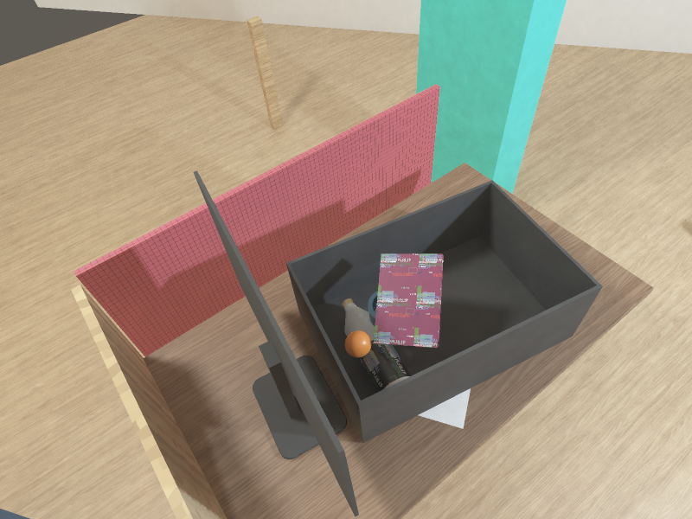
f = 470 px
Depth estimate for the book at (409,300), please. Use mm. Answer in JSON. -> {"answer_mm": 1097}
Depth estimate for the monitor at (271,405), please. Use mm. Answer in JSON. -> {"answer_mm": 1142}
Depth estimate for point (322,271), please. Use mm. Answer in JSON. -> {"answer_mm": 1218}
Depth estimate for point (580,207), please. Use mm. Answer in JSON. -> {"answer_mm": 2603}
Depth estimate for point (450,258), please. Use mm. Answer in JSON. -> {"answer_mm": 1395}
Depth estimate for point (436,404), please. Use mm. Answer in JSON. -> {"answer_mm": 1115}
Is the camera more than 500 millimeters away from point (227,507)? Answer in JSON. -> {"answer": true}
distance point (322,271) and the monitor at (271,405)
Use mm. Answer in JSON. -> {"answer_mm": 352}
